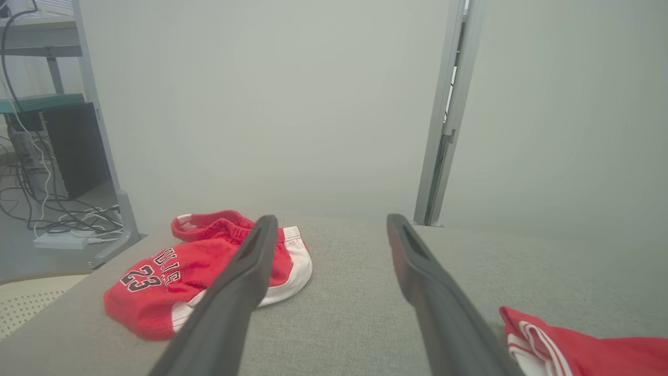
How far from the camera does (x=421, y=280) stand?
7.4 centimetres

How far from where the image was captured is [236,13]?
2.169 feet

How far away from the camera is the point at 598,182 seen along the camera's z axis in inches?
25.90

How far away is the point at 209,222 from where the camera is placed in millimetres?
377

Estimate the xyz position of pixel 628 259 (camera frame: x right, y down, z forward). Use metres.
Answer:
(0.453, 0.109, 0.391)

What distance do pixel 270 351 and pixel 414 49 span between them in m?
0.650

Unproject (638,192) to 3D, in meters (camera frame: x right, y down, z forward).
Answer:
(0.767, 0.008, 0.646)

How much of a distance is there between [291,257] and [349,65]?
1.676 feet

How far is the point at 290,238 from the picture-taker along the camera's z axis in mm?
329

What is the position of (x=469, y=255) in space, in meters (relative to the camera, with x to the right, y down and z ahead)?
(0.192, 0.097, 0.380)

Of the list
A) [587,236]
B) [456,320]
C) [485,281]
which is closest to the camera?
[456,320]

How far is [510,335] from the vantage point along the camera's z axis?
227 mm

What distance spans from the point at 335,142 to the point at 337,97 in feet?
0.367

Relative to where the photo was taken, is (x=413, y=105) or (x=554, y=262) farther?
(x=413, y=105)

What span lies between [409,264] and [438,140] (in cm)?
67.3

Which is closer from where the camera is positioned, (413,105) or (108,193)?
(413,105)

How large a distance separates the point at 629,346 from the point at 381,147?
0.568m

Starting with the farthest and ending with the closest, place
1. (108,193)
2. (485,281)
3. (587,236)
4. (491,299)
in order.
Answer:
(108,193) > (587,236) > (485,281) > (491,299)

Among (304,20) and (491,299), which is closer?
(491,299)

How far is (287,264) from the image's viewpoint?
29.0 centimetres

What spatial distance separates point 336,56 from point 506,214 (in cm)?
59.8

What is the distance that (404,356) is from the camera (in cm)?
22.7

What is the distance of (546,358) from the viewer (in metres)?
0.199
